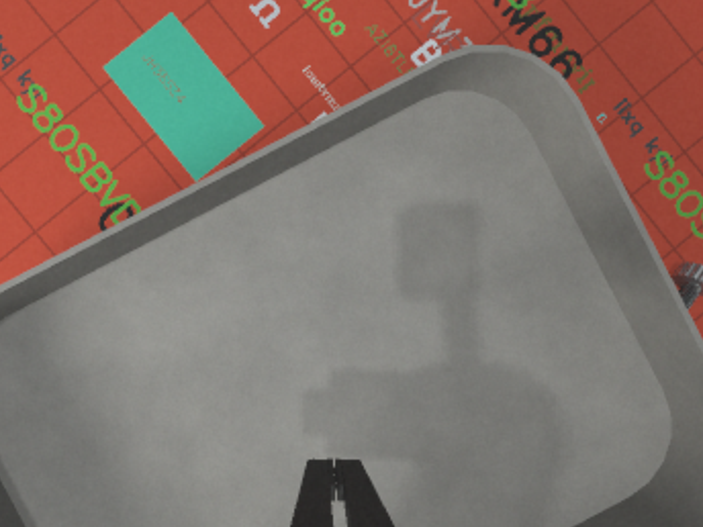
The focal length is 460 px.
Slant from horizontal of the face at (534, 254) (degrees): 0°
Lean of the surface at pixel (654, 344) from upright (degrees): 0°
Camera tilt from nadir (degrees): 5°
